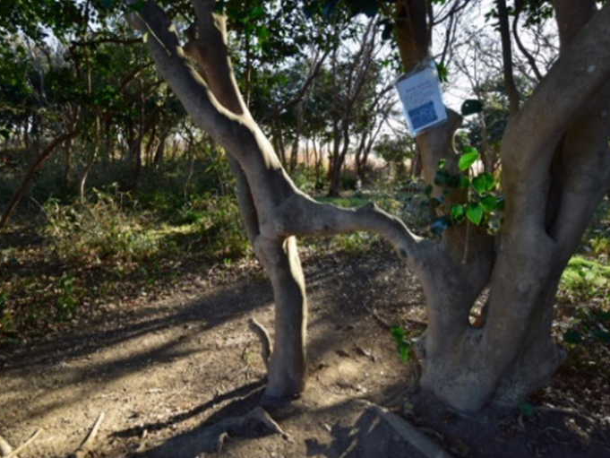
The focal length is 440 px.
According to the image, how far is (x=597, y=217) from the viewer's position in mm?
8424

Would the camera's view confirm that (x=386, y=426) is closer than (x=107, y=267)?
Yes

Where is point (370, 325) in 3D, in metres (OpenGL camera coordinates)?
(0.60, -0.89, -4.04)

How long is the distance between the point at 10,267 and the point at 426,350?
5399 millimetres

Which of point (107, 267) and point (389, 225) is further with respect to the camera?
point (107, 267)

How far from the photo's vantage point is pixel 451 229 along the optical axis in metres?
2.17

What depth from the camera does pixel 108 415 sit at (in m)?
3.00

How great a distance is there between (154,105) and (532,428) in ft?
36.7

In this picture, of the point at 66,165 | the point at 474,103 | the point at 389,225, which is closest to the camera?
the point at 474,103

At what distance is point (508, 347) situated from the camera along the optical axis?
2099 mm

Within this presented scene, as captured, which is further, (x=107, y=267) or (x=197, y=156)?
(x=197, y=156)

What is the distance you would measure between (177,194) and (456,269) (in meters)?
7.54

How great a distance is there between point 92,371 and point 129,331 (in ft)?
2.24

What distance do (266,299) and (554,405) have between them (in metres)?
3.02

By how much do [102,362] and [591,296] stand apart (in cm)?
453

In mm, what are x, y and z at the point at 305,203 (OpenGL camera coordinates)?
(1, 133, -2335)

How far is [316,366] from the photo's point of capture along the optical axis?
334 centimetres

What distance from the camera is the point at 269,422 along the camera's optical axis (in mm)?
2357

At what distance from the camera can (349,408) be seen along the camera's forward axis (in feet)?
8.13

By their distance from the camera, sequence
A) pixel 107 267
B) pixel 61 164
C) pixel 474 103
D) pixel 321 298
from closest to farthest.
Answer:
pixel 474 103, pixel 321 298, pixel 107 267, pixel 61 164

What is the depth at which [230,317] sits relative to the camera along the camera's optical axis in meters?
4.45

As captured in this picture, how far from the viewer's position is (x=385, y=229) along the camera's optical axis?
225 cm

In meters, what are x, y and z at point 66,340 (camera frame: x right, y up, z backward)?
(-2.22, -1.03, -4.15)
